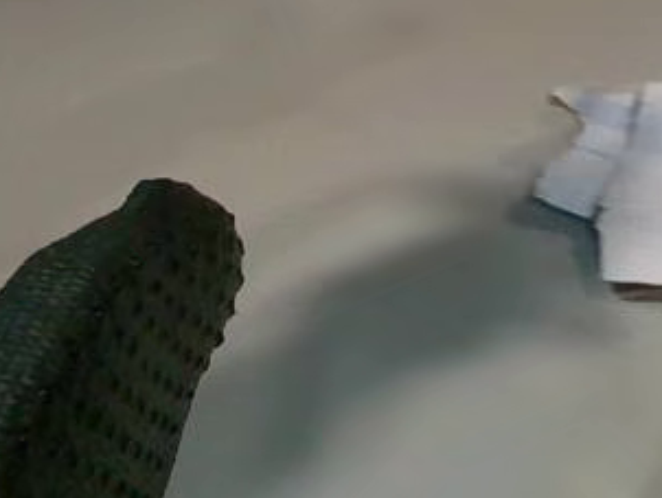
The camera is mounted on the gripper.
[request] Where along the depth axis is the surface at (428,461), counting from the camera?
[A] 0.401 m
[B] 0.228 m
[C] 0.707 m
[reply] B
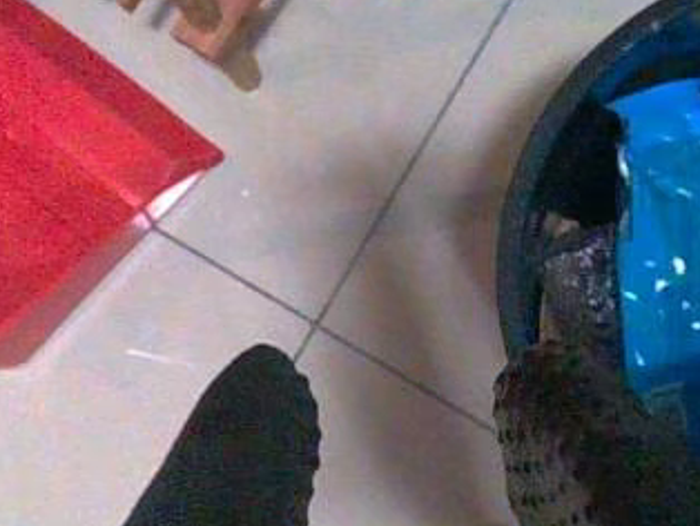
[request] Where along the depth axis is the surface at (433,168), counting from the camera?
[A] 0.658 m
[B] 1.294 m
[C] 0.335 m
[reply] A
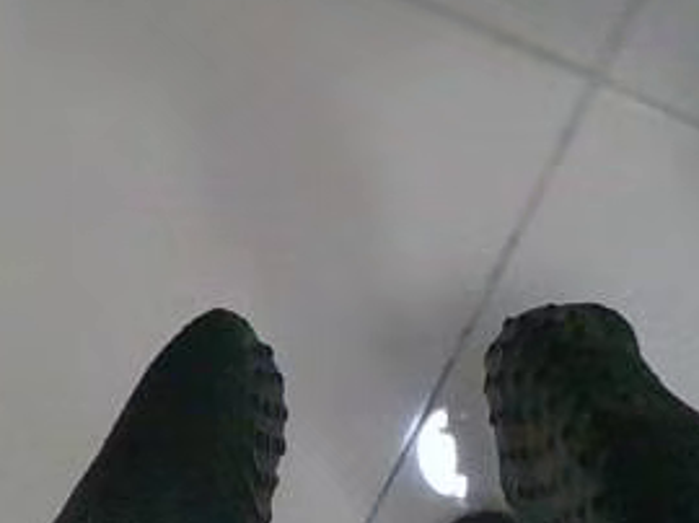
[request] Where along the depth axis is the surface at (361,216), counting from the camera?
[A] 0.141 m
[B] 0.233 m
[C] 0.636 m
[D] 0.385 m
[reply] C
